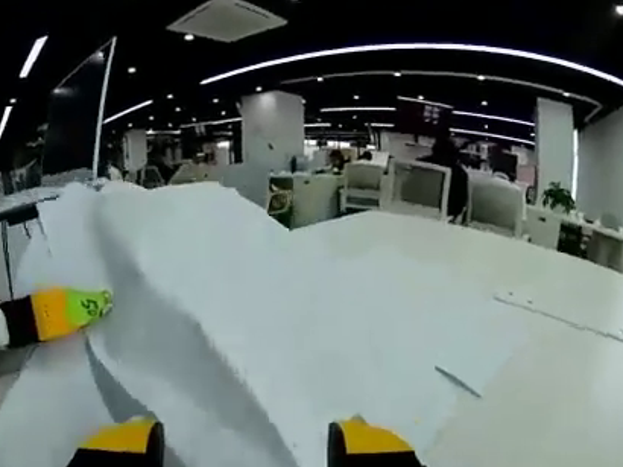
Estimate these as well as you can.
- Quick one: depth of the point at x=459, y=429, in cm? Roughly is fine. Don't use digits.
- Seventeen centimetres
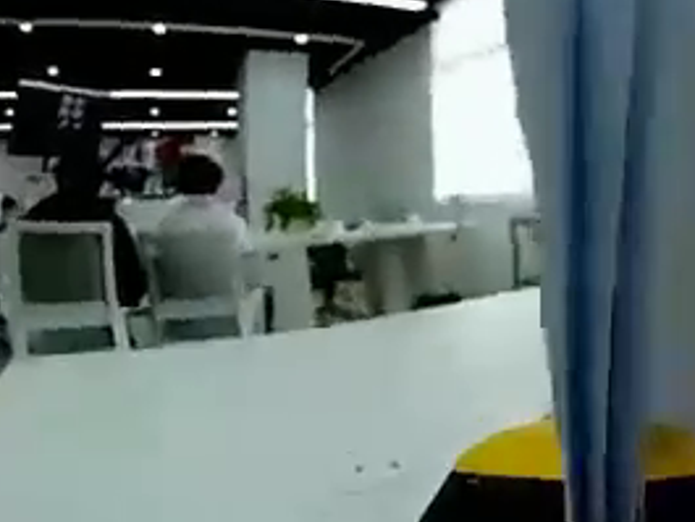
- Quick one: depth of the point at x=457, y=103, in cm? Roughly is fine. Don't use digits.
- Four hundred forty-nine centimetres
